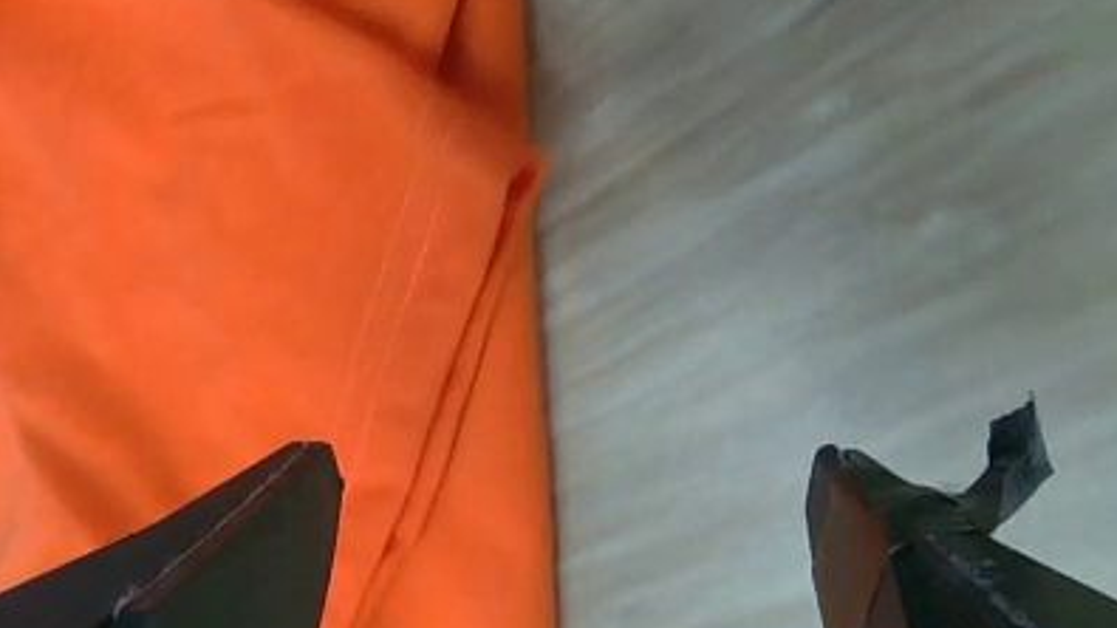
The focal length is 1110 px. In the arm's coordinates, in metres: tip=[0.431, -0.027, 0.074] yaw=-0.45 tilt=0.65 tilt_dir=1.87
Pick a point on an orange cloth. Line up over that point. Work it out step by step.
Orange cloth: pixel (106, 4)
Going straight down, the gripper lands at: (714, 338)
Offset right in the picture ~ -0.117 m
Offset up in the picture ~ 0.050 m
Picture right, in the arm's axes = (cos(yaw), sin(yaw)) = (cos(-0.45), sin(-0.45)) = (0.900, -0.435)
Picture up, in the arm's axes = (-sin(yaw), cos(yaw)) = (0.435, 0.900)
Move = offset right * picture right + offset up * picture up = -0.117 * (0.900, -0.435) + 0.050 * (0.435, 0.900) = (-0.084, 0.096) m
Target = tip + move = (0.431, -0.027) + (-0.084, 0.096) = (0.347, 0.069) m
Distance to move = sqrt((-0.084)**2 + 0.096**2) = 0.128 m
Lined up before the move (within 0.02 m)? 0.128 >= 0.02, so no
